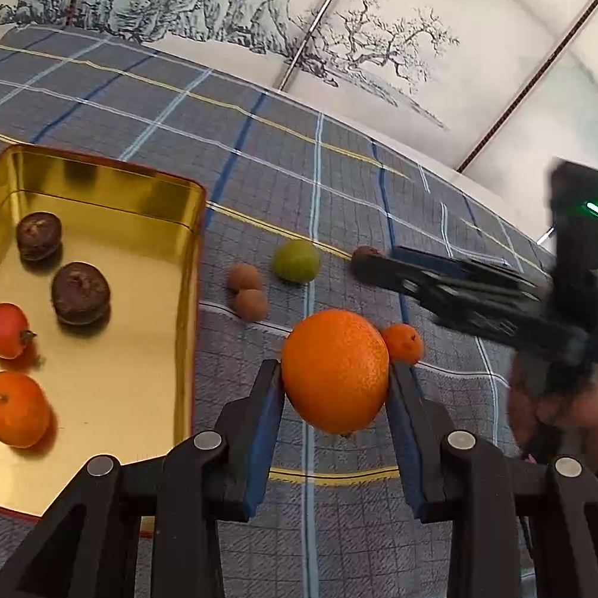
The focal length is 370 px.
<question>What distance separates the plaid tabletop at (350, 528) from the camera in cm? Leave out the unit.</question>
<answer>19.5</answer>
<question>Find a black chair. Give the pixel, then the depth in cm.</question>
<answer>Not in this picture</answer>
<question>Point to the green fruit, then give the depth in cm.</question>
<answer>(297, 262), 28.9 cm</answer>
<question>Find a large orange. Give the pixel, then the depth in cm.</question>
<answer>(335, 370), 10.2 cm</answer>
